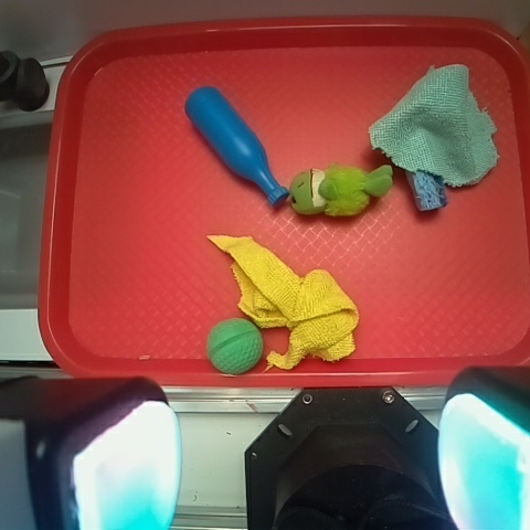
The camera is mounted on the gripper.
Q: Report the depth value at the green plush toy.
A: 28 centimeters.
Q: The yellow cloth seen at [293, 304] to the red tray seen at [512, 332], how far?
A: 18 centimeters or so.
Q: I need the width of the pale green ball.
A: Roughly 4 centimeters.
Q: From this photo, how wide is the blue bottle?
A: It measures about 3 centimeters.
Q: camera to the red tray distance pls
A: About 29 centimeters.
